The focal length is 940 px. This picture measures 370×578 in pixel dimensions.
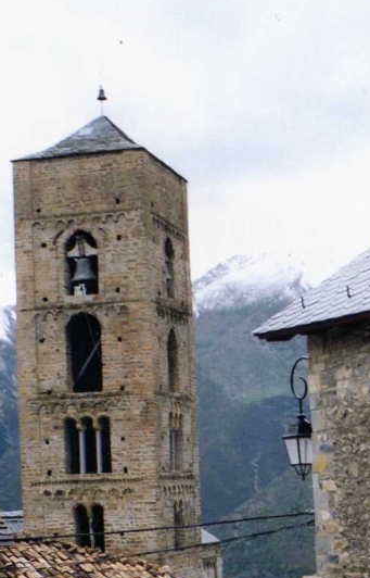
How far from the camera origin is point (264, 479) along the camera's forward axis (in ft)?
190

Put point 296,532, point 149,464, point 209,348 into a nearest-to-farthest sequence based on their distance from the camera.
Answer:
point 149,464 → point 296,532 → point 209,348

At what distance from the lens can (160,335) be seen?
85.6 ft

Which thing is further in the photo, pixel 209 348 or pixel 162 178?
pixel 209 348

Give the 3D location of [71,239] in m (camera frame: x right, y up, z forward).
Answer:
(-3.12, 1.33, 26.36)

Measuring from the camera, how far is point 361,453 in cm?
763

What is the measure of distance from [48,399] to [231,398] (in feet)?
130

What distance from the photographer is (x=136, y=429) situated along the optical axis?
24.9 meters

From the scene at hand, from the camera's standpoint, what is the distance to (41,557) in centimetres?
1403

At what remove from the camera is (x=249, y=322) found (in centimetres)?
7277

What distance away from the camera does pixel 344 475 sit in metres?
7.84

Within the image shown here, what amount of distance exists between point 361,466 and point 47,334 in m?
18.9

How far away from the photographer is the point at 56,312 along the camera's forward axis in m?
25.9

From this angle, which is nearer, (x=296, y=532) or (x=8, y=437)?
(x=8, y=437)

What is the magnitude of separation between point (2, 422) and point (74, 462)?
12.7 meters

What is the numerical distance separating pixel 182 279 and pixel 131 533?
7.63 meters

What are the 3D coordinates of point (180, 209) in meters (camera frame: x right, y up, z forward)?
(-0.12, 2.35, 28.46)

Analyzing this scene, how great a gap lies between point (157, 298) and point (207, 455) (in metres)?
35.9

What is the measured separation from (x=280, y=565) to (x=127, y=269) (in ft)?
89.8

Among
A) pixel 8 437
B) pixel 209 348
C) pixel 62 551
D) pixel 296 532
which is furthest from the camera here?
pixel 209 348

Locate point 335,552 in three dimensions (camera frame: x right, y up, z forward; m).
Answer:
(1.30, -2.26, 7.90)

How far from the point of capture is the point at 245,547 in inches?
1991

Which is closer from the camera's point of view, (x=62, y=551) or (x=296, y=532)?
(x=62, y=551)
